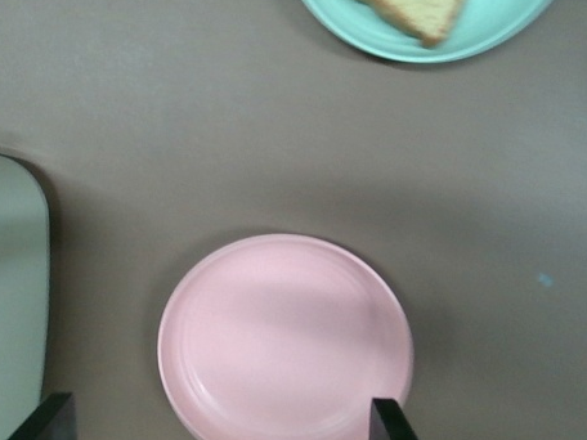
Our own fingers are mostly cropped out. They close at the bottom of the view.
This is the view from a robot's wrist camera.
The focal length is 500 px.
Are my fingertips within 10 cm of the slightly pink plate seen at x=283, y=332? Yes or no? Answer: No
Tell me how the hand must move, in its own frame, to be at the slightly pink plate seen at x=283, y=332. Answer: Right 3.3 cm, down 3.9 cm, forward 24.3 cm
